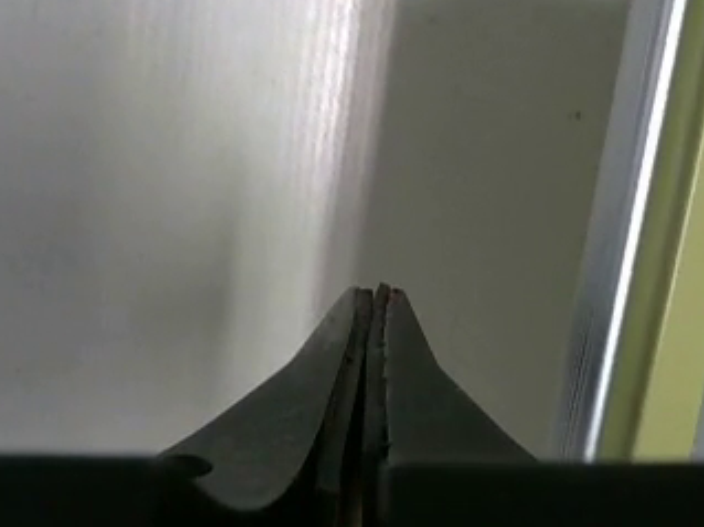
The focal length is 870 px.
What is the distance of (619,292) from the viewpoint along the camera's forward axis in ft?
0.426

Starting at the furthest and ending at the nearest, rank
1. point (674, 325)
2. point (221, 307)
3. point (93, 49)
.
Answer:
point (221, 307)
point (93, 49)
point (674, 325)

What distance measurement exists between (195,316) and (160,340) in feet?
0.042

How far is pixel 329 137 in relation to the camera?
25.7 centimetres

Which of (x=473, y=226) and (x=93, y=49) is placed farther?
(x=473, y=226)

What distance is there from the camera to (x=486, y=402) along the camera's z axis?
0.924ft

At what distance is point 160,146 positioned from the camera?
253mm

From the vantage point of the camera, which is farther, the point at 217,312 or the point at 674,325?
the point at 217,312

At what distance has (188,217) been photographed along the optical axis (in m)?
0.258

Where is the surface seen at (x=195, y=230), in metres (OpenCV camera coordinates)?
(-0.046, -0.010, 0.259)

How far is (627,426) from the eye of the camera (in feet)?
0.435

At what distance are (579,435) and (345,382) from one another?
52mm

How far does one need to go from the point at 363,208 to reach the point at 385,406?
0.564ft

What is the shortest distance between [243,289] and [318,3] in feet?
0.289

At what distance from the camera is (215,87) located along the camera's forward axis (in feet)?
0.821

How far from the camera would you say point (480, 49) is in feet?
0.837

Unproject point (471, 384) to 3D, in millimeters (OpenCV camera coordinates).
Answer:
(39, 39, 280)

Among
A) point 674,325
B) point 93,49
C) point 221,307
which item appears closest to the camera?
point 674,325

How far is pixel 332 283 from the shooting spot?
0.877ft

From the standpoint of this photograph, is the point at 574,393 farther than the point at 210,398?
No

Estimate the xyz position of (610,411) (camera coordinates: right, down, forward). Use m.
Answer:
(0.040, 0.023, 0.133)

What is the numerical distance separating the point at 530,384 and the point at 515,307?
27 millimetres
